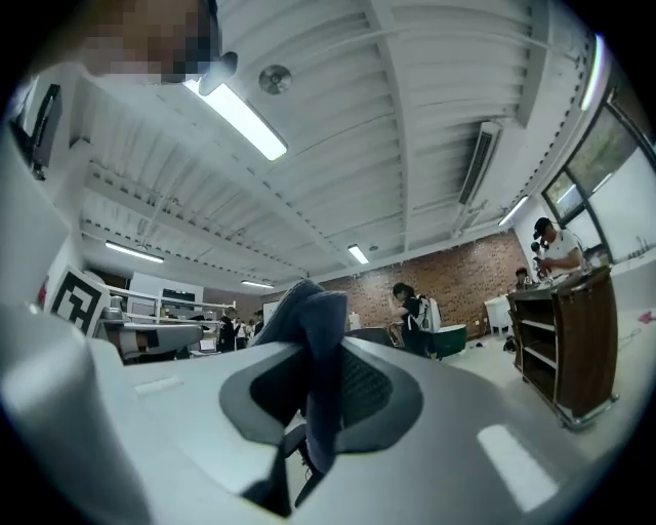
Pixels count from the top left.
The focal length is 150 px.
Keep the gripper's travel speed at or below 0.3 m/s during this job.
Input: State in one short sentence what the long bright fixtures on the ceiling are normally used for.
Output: They are used to light up the room.
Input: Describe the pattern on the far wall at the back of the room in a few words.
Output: Reddish-brown brickwork
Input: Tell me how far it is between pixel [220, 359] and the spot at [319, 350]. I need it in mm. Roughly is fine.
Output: ~57 millimeters
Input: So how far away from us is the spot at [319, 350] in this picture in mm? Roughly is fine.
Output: ~90 millimeters
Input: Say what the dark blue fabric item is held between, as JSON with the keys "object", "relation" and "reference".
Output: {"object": "dark blue fabric item", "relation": "between", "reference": "gripper jaws"}
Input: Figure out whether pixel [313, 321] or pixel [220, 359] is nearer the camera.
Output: pixel [220, 359]
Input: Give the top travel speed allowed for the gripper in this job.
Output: 0.3 m/s
